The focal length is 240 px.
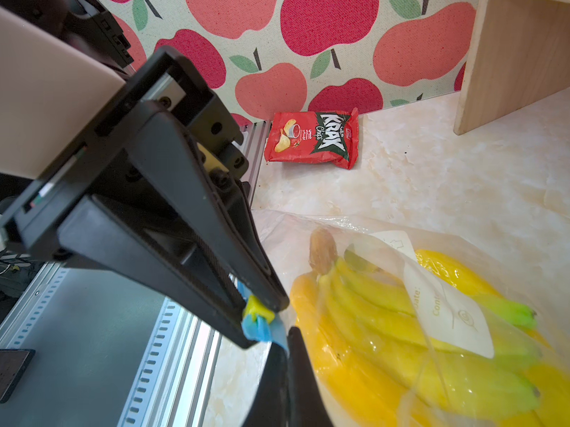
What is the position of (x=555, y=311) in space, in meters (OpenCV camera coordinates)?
(0.284, 0.096, 0.255)

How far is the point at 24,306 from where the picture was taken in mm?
561

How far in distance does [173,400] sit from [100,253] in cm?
36.0

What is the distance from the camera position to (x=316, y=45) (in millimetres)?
502

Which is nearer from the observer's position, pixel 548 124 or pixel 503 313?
pixel 503 313

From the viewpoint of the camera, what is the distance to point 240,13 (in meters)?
0.473

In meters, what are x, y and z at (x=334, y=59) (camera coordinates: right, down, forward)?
(0.110, -0.319, 0.520)

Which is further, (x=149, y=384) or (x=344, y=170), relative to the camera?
(x=344, y=170)

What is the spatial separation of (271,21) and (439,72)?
37.6 cm

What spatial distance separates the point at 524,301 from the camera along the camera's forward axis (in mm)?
268

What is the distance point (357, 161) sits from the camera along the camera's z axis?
1.532 feet

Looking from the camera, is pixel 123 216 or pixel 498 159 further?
pixel 498 159

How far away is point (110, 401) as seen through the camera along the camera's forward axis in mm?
364

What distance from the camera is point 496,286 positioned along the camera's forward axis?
0.283 metres

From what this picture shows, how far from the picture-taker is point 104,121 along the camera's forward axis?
0.092 m

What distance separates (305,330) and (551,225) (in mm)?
328

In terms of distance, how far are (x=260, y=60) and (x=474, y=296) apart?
1.837ft
